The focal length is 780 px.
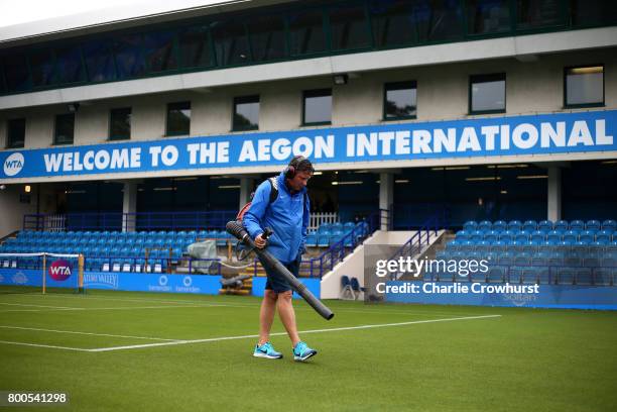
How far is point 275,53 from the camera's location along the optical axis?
31.6 metres

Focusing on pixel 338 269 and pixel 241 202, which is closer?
pixel 338 269

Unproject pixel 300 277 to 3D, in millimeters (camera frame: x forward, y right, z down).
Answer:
(27750, -270, 2539)

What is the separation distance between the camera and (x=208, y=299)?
81.4ft

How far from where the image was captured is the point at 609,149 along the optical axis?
25672 mm

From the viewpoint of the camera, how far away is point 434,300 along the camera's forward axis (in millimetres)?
23344

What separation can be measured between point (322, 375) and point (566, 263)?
16660 mm

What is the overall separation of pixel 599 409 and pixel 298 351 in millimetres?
3244

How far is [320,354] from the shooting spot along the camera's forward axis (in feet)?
29.6

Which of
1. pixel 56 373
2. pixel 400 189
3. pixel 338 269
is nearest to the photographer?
pixel 56 373

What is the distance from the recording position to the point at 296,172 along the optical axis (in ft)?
27.8

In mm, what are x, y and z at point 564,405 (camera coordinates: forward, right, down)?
(6090, 2003, 1561)

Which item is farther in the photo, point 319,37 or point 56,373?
point 319,37

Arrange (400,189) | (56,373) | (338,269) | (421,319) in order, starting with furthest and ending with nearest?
1. (400,189)
2. (338,269)
3. (421,319)
4. (56,373)

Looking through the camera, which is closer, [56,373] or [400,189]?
[56,373]

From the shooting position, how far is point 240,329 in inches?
506

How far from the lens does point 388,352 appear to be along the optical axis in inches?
373

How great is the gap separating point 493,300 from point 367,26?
39.4 ft

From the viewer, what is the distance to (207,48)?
33375mm

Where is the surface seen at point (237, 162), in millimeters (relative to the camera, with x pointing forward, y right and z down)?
(33438, -3059, -1887)

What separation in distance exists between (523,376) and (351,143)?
2348 cm

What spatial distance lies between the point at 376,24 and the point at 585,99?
8041 millimetres

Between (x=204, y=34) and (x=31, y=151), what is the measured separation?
1279cm
